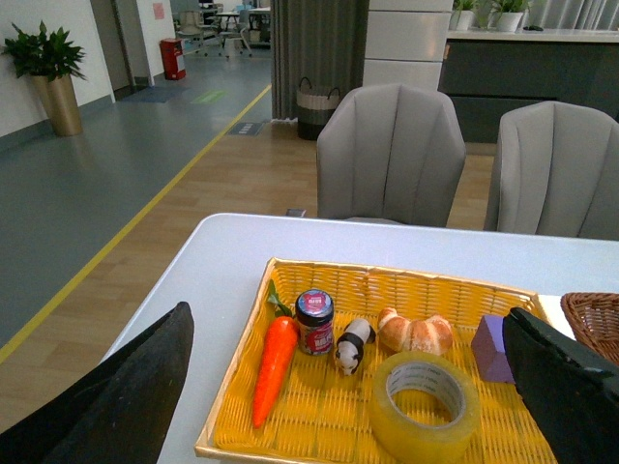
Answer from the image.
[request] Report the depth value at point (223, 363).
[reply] 511 millimeters
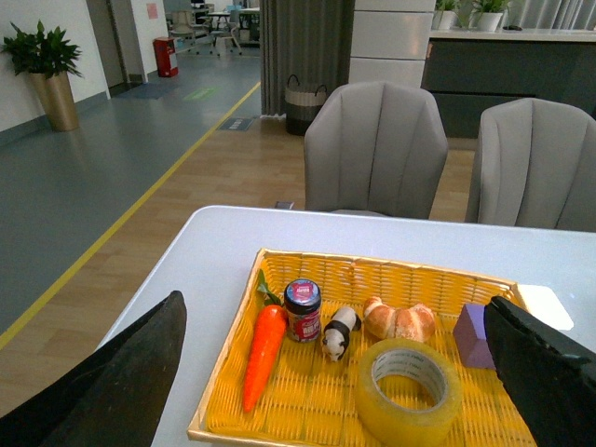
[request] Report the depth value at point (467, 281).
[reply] 546 millimeters
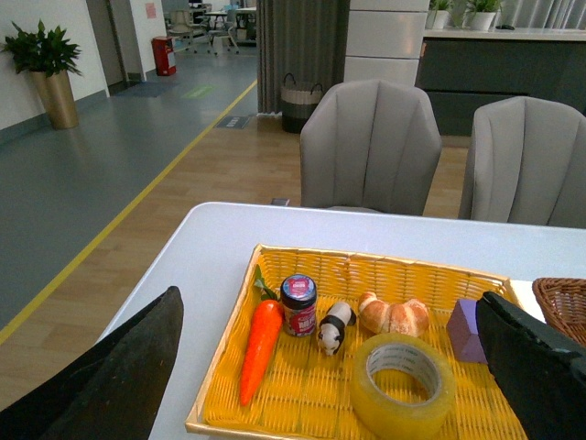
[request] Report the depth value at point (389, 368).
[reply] 465 millimeters
